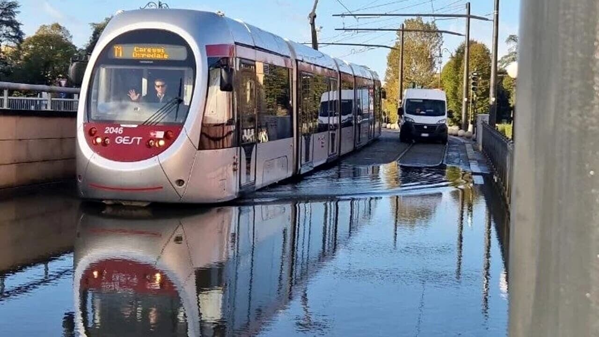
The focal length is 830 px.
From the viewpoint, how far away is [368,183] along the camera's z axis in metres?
19.2

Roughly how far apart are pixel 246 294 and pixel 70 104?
13728 millimetres

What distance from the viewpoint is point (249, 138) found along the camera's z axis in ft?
48.5

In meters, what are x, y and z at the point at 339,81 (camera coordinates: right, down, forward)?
(1.26, -2.75, 26.12)

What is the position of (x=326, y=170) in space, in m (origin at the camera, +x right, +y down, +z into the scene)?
(0.75, 0.05, 23.28)

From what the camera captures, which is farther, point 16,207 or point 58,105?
point 58,105

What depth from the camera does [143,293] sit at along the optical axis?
25.1 feet

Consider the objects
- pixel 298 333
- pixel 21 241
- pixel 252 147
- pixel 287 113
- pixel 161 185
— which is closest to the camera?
pixel 298 333

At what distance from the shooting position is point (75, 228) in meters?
11.6

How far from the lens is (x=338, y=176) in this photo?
2109cm

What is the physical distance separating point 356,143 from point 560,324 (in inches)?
1156

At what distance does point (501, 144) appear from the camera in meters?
19.2

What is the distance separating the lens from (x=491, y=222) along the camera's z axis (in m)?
13.5

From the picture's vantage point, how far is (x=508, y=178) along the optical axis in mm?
14977

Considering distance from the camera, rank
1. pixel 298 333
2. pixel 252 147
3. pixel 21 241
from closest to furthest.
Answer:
pixel 298 333 < pixel 21 241 < pixel 252 147

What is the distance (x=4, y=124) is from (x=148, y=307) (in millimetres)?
8686

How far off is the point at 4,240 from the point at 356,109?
68.7ft

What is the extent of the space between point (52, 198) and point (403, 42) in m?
50.6

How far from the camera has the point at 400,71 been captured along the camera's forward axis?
63.0 m

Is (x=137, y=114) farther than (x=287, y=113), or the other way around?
(x=287, y=113)

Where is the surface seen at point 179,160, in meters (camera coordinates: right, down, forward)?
(-1.84, -0.13, 12.70)

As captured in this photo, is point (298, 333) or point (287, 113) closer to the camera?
point (298, 333)

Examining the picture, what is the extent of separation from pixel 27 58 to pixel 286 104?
40.9 m
